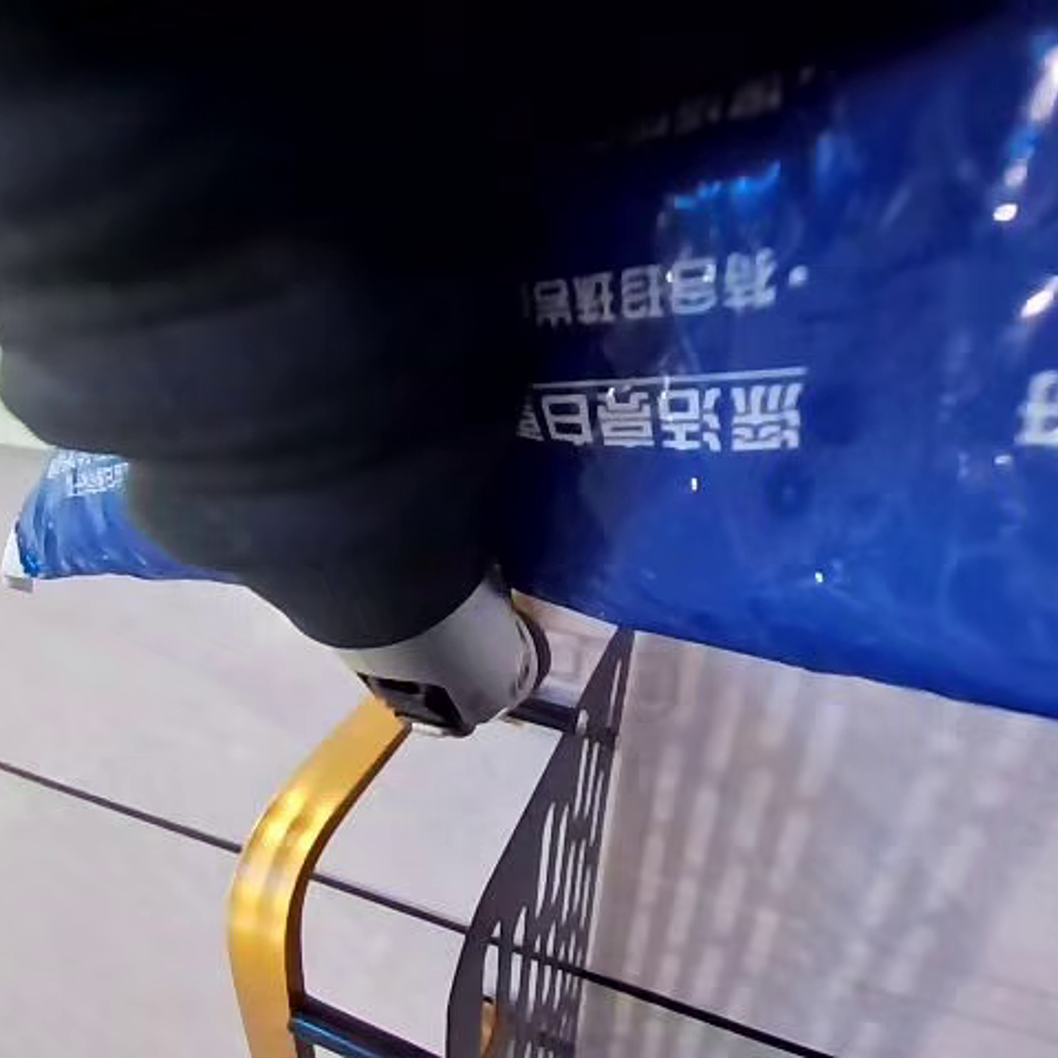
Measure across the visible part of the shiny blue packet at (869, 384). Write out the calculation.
Actual span: about 5.0 cm
Edges: (869, 60), (869, 677)
Span in the image = 677 - 60 = 617 px
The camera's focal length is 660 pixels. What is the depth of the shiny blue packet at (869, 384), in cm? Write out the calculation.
Depth = focal length * actual span / span in the image = 660 * 5.0 / 617 = 5.3 cm
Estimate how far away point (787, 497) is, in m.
0.063
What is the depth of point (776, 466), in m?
0.063
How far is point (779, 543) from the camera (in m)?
0.065
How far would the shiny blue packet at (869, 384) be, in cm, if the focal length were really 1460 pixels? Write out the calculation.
Depth = focal length * actual span / span in the image = 1460 * 5.0 / 617 = 11.8 cm
